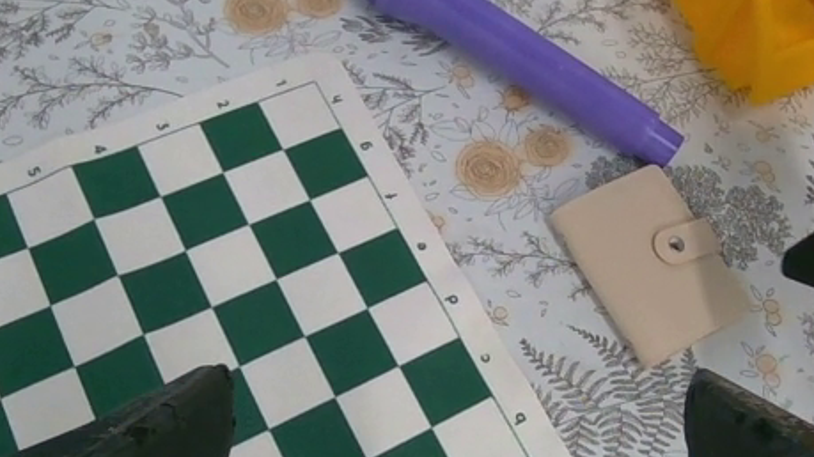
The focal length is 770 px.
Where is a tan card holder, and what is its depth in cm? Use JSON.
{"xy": [646, 248], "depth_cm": 43.2}
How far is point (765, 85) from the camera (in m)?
0.47
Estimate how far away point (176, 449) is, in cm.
11.8
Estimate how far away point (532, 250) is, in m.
0.44
